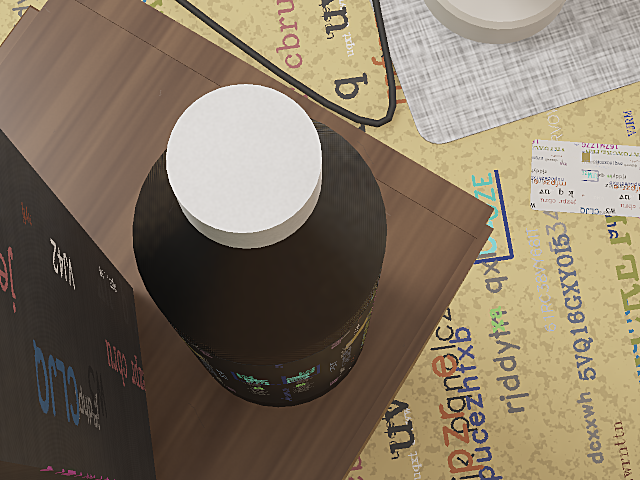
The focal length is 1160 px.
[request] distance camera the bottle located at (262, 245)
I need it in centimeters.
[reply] 23.2 cm.
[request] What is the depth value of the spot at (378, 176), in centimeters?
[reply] 41.6 cm.
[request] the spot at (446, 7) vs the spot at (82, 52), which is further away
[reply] The spot at (446, 7).
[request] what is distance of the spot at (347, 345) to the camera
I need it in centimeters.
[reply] 31.9 cm.
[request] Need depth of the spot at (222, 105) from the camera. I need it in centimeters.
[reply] 22.7 cm.
